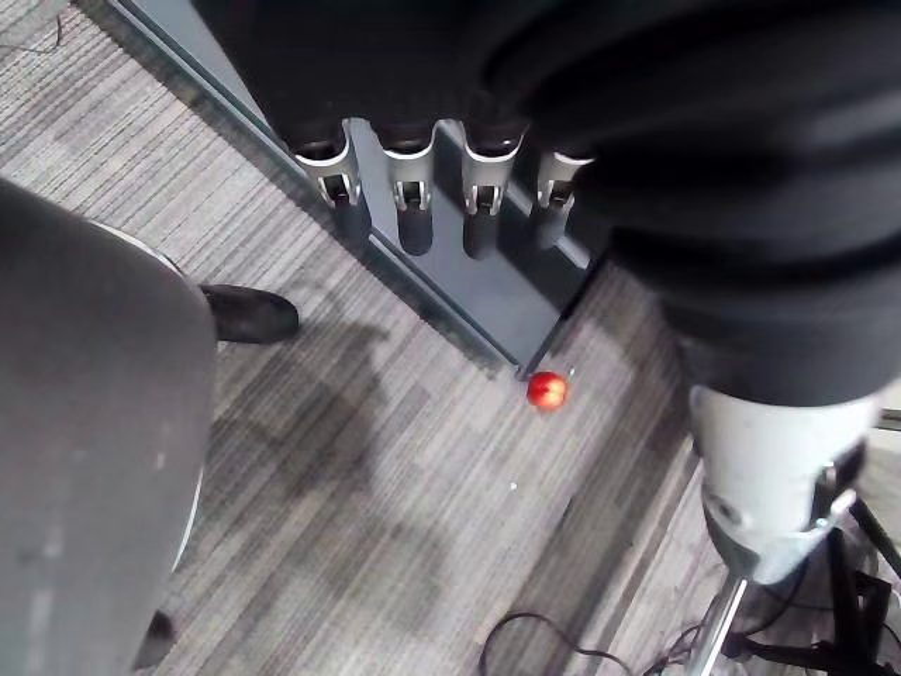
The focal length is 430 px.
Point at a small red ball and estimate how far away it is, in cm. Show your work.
Pixel: (549, 387)
Opposite edges: (527, 387), (566, 394)
Apparent size = sqrt((566 - 527)^2 + (394 - 387)^2) = 40 px
Real size: about 6.3 cm
Depth = focal length * real size / apparent size = 430 * 6.3 / 40 = 67.7 cm
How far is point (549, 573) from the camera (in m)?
0.74
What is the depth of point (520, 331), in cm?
55.8
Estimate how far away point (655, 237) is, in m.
0.07
